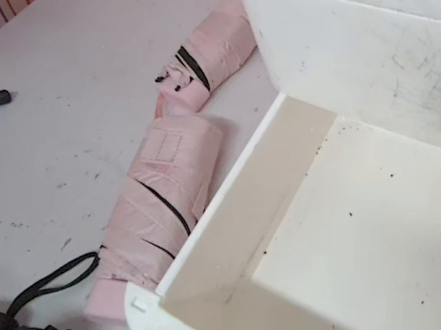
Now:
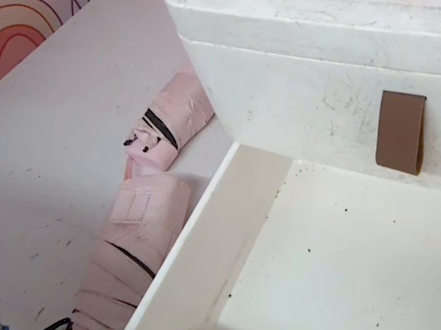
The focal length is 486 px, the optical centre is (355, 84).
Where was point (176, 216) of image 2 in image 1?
[207, 161]
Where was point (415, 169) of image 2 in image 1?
out of view
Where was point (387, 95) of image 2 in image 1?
out of view
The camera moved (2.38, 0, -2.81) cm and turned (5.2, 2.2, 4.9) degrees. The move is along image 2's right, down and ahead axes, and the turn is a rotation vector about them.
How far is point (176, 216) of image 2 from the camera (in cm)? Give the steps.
Match in image 1: (207, 161)
Lens distortion: small, but non-square pixels can throw off triangulation
Estimated depth ≈ 44.0 cm
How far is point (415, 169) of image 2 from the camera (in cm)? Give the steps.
Match in image 1: out of view, so can't triangulate
Estimated depth ≈ 22.5 cm
